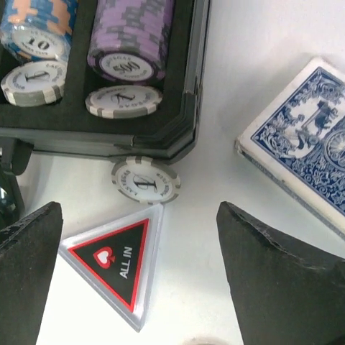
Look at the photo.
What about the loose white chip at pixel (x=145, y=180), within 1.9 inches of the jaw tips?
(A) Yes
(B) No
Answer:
A
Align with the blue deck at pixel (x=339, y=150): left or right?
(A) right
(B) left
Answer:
A
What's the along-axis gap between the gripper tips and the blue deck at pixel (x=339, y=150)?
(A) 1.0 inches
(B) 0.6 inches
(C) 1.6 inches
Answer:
A
